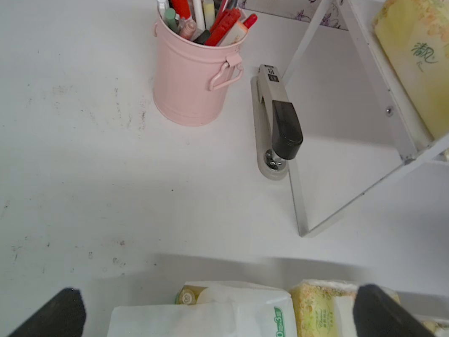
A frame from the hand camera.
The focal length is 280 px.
[request] What is the longest measurement of the stapler in cm? Use a full sentence.
[reply] Taking its longest dimension, the stapler measures about 14.5 cm.
[request] What depth does the camera see the stapler at in cm? Use a full sentence.
[reply] Relative to the camera, the stapler sits at a depth of 30.6 cm.
